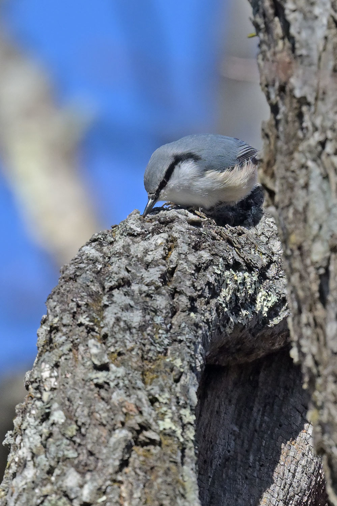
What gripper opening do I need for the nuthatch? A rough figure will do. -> 2 inches
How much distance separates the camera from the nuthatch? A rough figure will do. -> 23 inches
